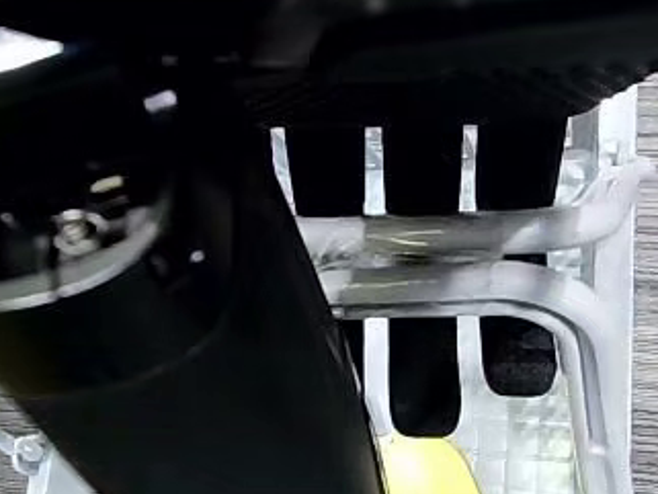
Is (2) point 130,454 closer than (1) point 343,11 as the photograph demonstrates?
No

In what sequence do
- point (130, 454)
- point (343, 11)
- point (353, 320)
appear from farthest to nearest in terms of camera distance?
point (353, 320) → point (130, 454) → point (343, 11)

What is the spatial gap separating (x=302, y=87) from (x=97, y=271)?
0.027m

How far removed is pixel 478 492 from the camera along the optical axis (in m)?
0.414

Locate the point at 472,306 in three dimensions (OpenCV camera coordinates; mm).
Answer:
(25, 10, 105)

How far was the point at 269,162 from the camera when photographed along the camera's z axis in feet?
0.249

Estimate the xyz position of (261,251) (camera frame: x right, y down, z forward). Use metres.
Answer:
(-0.008, 0.001, 0.071)

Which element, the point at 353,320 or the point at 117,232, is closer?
the point at 117,232

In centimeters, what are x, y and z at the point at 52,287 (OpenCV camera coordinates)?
(-2.6, 0.4, 5.9)

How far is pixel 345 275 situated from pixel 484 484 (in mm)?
380

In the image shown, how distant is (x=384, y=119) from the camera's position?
80 mm

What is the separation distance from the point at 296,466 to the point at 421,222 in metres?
0.044

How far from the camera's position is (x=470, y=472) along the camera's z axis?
16.43 inches

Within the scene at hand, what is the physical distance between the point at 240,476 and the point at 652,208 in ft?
2.462

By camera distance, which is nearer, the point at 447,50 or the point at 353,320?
the point at 447,50

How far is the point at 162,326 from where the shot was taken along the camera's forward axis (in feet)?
0.209

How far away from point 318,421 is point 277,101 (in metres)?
0.042

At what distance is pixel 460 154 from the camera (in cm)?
11.0

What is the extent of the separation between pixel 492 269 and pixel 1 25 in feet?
0.244

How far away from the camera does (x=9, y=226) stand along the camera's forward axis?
2.63 inches

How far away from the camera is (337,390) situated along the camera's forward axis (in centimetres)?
8.6

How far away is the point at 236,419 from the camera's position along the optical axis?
0.074 m

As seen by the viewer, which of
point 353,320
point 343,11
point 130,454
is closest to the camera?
point 343,11
